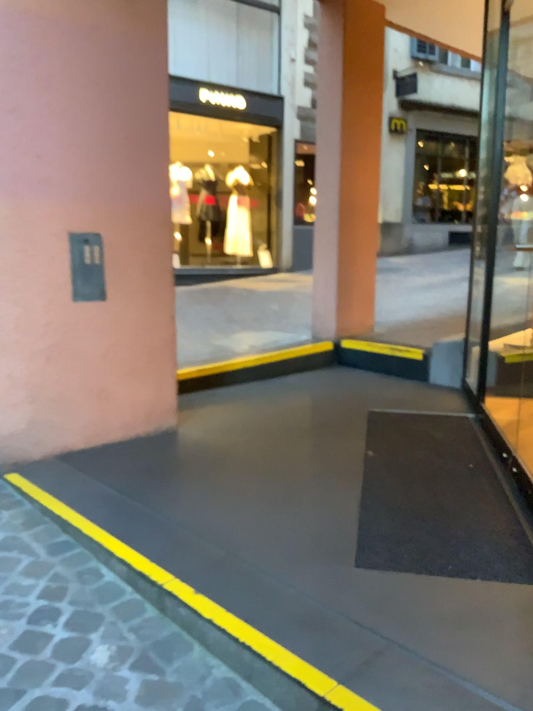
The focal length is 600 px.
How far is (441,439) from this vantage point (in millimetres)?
2961

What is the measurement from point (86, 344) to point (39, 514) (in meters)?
0.84

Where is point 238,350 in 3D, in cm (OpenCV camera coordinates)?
(-22, 2, 483)

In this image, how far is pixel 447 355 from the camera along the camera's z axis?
432 centimetres

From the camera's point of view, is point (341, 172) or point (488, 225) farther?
point (341, 172)

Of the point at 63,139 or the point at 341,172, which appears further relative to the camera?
the point at 341,172

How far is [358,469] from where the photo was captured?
2.56m

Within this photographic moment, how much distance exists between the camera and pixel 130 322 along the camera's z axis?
114 inches

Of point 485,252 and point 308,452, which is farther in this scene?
point 485,252

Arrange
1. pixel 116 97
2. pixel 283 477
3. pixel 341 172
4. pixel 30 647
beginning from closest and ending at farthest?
1. pixel 30 647
2. pixel 283 477
3. pixel 116 97
4. pixel 341 172

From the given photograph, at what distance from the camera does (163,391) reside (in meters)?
3.05

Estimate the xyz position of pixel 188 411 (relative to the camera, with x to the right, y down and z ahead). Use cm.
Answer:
(-44, 37, 344)

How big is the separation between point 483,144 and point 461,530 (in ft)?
7.17

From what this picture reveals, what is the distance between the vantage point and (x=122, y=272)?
111 inches

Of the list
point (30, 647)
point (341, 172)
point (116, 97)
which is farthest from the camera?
point (341, 172)

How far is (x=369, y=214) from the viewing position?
4.92 m

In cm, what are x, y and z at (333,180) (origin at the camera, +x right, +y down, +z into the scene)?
(56, -137, 490)

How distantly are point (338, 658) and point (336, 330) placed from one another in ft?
12.3

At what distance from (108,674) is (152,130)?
2.28 metres

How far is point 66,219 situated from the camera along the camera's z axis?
103 inches

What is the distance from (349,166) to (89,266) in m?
2.80

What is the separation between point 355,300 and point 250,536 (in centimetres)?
329

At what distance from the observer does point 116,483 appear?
2.41 metres
